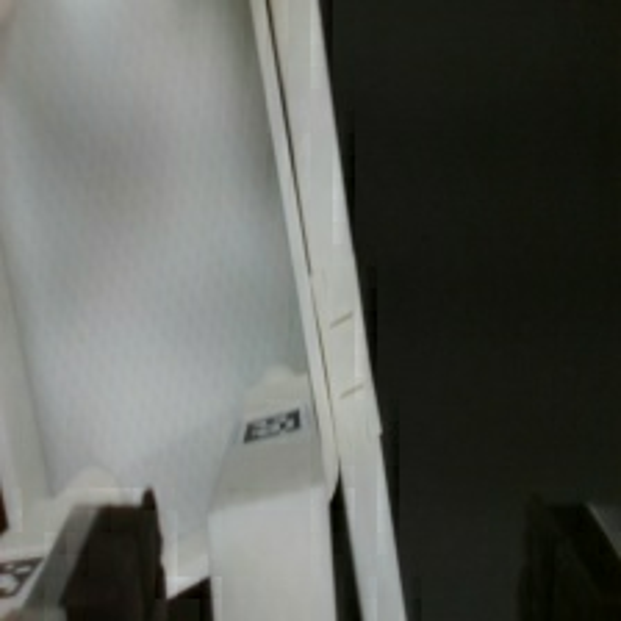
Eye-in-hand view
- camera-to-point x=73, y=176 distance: 8.6 inches
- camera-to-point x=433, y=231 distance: 9.3 inches
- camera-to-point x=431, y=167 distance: 9.2 inches
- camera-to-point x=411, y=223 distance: 9.2 inches
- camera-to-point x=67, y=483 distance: 8.8 inches
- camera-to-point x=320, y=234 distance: 8.0 inches
